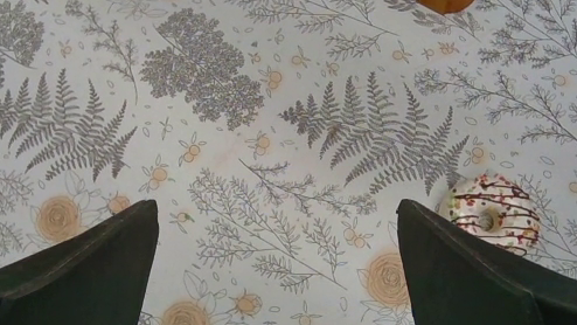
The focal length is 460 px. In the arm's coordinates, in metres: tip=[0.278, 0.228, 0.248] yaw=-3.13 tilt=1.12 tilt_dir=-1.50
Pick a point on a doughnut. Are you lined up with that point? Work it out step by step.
Doughnut: at (488, 206)
Going straight down, the gripper lands at: (311, 245)
Offset right in the picture ≈ 0.132 m
Offset up in the picture ≈ 0.026 m
Picture right, in the arm's axes = (cos(yaw), sin(yaw)) = (cos(-3.13), sin(-3.13)) = (-1.000, -0.012)
Picture up, in the arm's axes = (-sin(yaw), cos(yaw)) = (0.012, -1.000)
Move = offset right × picture right + offset up × picture up = 0.132 × (-1.000, -0.012) + 0.026 × (0.012, -1.000) = (-0.132, -0.028) m
Target = tip + move = (0.278, 0.228) + (-0.132, -0.028) = (0.146, 0.200) m
Length of the move = √((-0.132)² + (-0.028)²) = 0.135 m
Lined up (within 0.02 m)? 0.135 ≥ 0.02, so no
